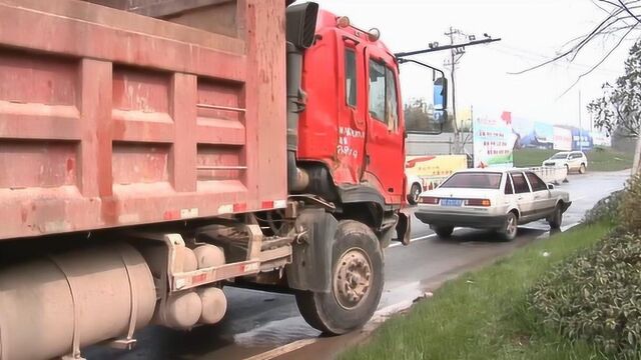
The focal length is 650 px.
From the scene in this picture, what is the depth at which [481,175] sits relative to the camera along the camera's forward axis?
14.3 metres

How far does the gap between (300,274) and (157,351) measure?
148 cm

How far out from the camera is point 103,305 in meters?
3.75

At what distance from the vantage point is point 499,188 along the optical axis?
13758mm

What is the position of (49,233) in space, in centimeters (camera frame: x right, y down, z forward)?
(-135, 27, 324)

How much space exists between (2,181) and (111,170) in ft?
2.01

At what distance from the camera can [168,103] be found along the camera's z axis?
404 centimetres

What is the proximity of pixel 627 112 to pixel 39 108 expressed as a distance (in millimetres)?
17328

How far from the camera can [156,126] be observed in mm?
3912

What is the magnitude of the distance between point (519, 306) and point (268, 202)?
2.02 meters

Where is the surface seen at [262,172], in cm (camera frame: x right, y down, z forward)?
(-43, -6, 485)

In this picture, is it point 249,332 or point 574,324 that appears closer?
point 574,324

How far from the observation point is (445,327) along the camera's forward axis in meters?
5.12

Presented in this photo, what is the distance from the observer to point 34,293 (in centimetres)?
342

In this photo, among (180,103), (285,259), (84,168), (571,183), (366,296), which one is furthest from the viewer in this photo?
(571,183)

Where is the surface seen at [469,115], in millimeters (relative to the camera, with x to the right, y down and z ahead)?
(9096, -3951, 39844)

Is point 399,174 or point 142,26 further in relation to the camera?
point 399,174

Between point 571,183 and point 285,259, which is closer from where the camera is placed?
point 285,259

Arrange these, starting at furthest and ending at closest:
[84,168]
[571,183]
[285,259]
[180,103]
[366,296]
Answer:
[571,183] → [366,296] → [285,259] → [180,103] → [84,168]

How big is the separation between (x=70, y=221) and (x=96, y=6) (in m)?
1.18

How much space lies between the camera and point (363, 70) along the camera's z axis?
21.4 feet

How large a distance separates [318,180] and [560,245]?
5.12 m

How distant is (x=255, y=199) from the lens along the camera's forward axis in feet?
15.7
